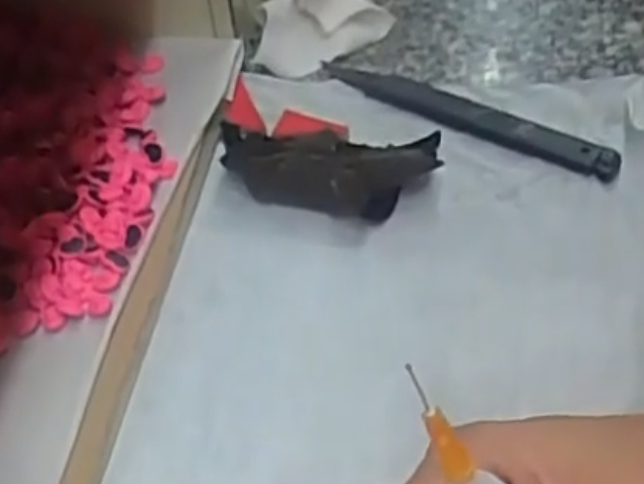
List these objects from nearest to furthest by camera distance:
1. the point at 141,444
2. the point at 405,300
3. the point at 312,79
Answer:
the point at 141,444 < the point at 405,300 < the point at 312,79

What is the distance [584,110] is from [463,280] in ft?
0.386

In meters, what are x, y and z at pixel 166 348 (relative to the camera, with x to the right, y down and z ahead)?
(-0.059, 0.041, 0.372)

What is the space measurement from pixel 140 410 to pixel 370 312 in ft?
0.318

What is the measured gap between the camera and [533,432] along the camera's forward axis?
22.0cm

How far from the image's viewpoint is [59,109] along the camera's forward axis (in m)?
0.422

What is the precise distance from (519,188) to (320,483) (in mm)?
169

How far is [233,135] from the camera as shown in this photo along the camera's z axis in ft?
1.433

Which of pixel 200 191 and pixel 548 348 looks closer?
pixel 548 348

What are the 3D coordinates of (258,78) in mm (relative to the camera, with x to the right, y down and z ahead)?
(-31, -78, 482)

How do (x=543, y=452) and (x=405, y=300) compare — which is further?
(x=405, y=300)

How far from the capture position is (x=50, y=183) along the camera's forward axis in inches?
15.84

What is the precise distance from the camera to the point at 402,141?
1.490 ft

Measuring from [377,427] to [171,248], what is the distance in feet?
0.373

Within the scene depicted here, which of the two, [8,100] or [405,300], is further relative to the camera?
[8,100]

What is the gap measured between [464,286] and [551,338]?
0.041 metres

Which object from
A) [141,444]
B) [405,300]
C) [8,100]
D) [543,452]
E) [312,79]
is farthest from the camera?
[312,79]

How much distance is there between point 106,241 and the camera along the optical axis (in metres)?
0.391

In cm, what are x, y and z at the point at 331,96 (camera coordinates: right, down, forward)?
(0.5, -7.0, 48.2)

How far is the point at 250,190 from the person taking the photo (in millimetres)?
430

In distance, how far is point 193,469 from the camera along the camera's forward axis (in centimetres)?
34.4

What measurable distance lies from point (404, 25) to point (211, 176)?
14.4 cm

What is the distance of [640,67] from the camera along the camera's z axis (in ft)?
1.630
